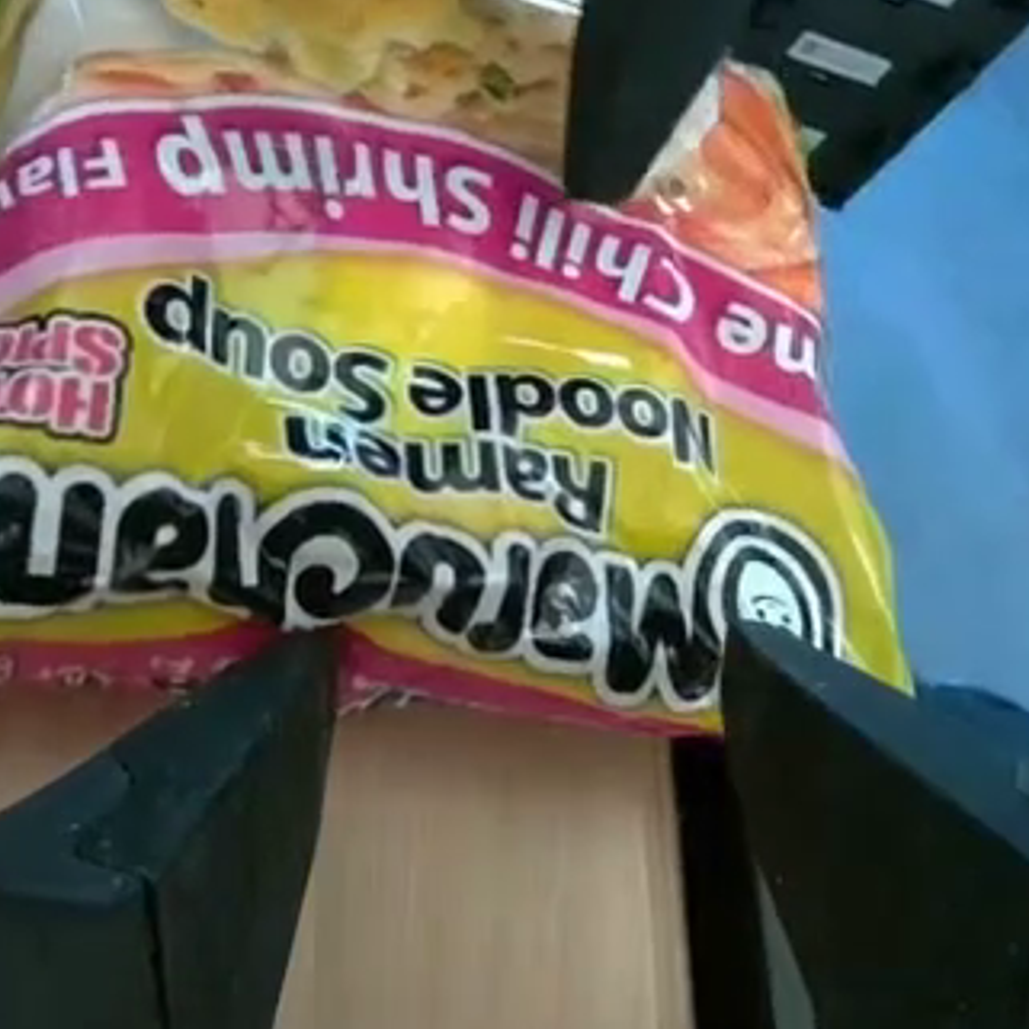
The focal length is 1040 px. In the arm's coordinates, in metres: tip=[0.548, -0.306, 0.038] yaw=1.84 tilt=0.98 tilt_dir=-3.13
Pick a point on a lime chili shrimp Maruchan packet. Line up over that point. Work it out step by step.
Lime chili shrimp Maruchan packet: at (357, 437)
Spot straight below the gripper: (510, 668)
Error right in the image ≈ -0.020 m
Error up in the image ≈ 0.020 m
Image right, in the arm's axes = (cos(yaw), sin(yaw)) = (cos(1.84), sin(1.84)) = (-0.266, 0.964)
Image up, in the arm's axes = (-sin(yaw), cos(yaw)) = (-0.964, -0.266)
Move = error right × image right + error up × image up = -0.020 × (-0.266, 0.964) + 0.020 × (-0.964, -0.266) = (-0.014, -0.025) m
Target = tip + move = (0.548, -0.306) + (-0.014, -0.025) = (0.534, -0.331) m
Distance to move = √((-0.014)² + (-0.025)²) = 0.029 m
Lined up before moving (within 0.02 m)? 0.029 ≥ 0.02, so no
